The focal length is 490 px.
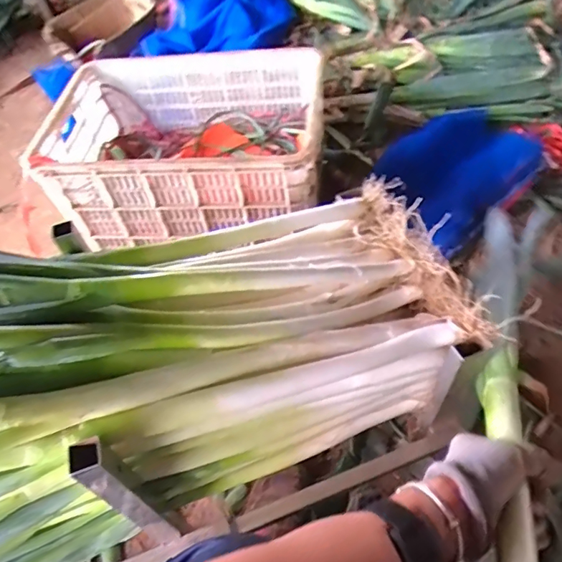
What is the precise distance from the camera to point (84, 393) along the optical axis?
0.397 meters

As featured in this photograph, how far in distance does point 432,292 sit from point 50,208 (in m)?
0.790

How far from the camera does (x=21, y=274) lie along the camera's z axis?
42.3 centimetres

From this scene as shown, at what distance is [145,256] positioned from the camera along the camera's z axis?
0.569m

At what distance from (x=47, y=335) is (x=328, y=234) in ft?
1.171

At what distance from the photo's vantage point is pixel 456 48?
113.6cm

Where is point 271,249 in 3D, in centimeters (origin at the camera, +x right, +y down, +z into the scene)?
(-1.2, -4.0, 60.4)

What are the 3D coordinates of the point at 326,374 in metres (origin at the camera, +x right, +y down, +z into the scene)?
(0.046, 0.094, 0.486)

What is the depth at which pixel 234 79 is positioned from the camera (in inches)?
39.26

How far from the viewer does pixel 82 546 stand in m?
0.502

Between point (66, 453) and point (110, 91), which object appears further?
point (110, 91)

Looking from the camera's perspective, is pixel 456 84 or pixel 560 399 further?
pixel 456 84

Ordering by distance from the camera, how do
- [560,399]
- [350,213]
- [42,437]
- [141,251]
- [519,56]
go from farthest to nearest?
[519,56] → [560,399] → [350,213] → [141,251] → [42,437]

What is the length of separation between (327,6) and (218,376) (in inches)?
46.69

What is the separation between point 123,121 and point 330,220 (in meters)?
0.684

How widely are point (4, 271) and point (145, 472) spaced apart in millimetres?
228

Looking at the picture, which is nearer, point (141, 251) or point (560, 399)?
point (141, 251)

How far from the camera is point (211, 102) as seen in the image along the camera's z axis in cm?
107.3

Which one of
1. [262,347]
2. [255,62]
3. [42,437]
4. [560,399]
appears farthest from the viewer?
[255,62]

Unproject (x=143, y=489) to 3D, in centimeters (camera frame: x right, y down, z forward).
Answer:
(-13.9, 21.1, 49.1)

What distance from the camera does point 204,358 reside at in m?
0.463

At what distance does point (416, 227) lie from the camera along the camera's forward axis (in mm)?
589

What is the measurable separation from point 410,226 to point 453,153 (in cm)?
63.7
